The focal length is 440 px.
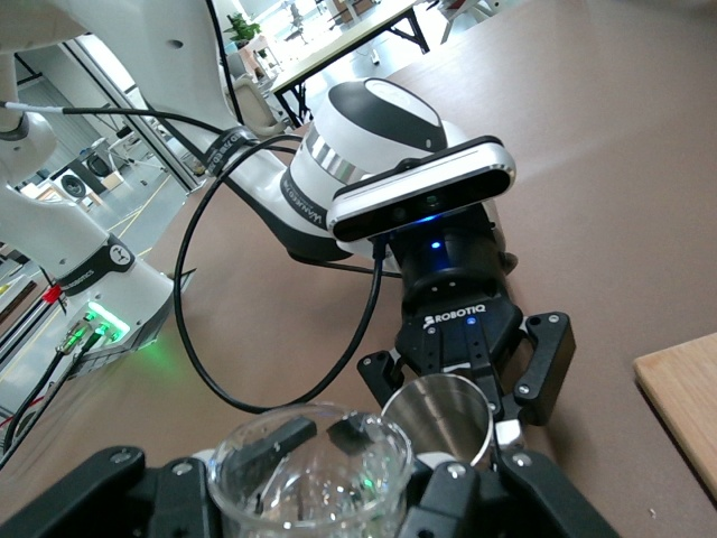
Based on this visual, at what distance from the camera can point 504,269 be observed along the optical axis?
11.84 inches

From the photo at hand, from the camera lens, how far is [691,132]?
1.437 feet

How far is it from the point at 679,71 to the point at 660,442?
0.49 m

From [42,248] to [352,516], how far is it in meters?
0.74

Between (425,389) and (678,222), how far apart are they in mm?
302

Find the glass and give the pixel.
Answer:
(308,472)

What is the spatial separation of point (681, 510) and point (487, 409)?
14.4 cm

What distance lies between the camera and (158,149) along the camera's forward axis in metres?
1.28

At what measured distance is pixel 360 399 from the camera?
40.0 centimetres

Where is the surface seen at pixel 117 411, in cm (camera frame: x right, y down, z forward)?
(-34.2, 19.7, 60.1)

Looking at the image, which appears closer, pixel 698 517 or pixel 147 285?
pixel 698 517

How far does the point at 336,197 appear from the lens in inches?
10.24

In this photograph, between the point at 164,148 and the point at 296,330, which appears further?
the point at 164,148

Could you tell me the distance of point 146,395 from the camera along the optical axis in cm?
59.7

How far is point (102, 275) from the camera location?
0.71m

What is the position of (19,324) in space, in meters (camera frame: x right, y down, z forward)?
(-1.065, 0.166, 1.337)

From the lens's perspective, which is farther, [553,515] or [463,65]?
[463,65]

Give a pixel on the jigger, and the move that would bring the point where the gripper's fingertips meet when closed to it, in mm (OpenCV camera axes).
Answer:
[439,414], offset (48, 9, 45)

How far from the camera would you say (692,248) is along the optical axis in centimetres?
34.1
